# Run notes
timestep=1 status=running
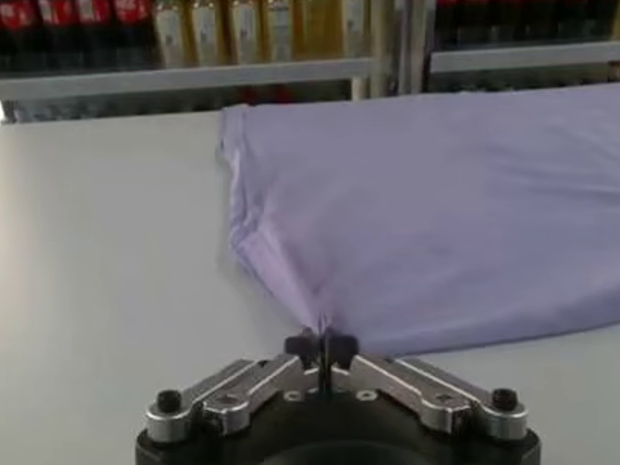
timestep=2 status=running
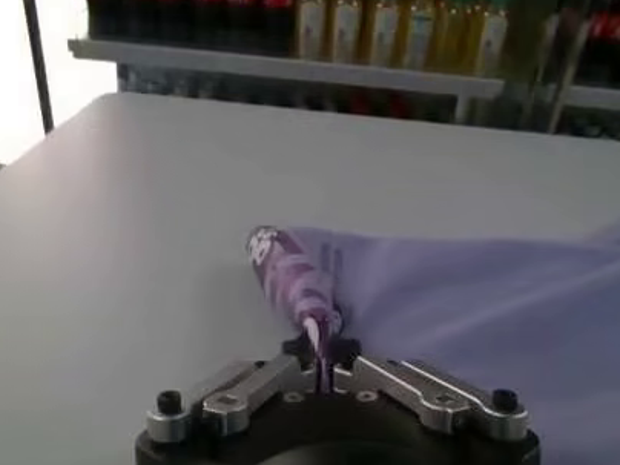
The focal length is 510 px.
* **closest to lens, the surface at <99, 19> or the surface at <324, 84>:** The surface at <99, 19>
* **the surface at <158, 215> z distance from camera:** 0.342 m
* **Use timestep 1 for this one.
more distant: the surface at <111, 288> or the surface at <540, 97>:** The surface at <540, 97>
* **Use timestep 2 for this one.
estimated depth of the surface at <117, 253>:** 0.300 m
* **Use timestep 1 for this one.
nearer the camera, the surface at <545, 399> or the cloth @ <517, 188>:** The surface at <545, 399>
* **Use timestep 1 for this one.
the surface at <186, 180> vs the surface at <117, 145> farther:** The surface at <117, 145>
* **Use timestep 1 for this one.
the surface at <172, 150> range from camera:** 0.442 m
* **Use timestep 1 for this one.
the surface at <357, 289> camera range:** 0.274 m
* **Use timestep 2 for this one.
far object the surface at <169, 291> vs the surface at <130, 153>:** The surface at <130, 153>
